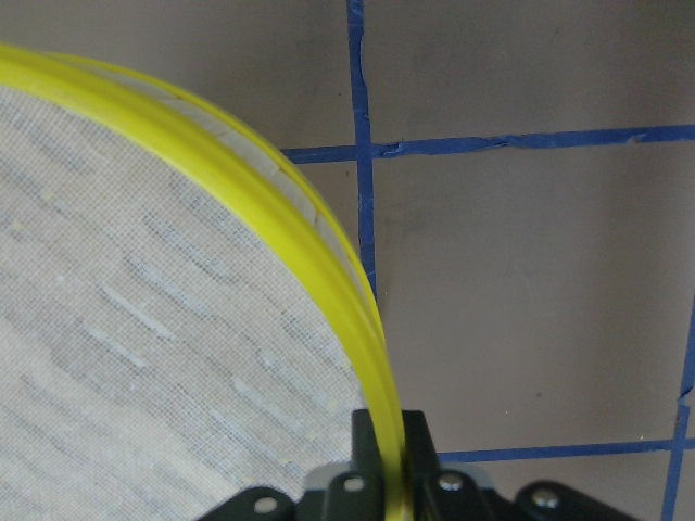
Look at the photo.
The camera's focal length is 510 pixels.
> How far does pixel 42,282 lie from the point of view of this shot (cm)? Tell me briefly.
The distance between the lens and pixel 42,282 is 15.1 cm.
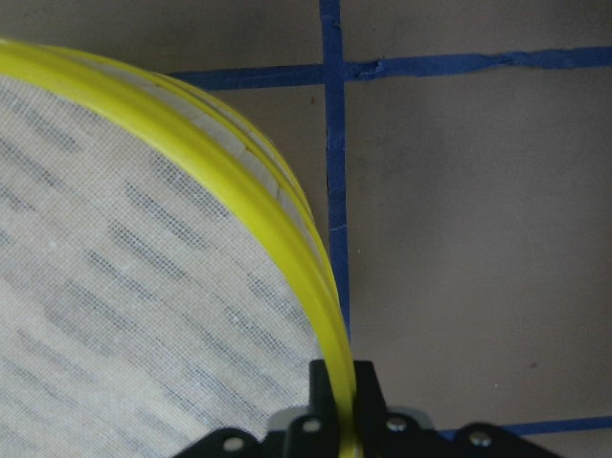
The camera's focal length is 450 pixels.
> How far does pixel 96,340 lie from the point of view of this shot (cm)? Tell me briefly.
The distance between the lens and pixel 96,340 is 17.1 cm.
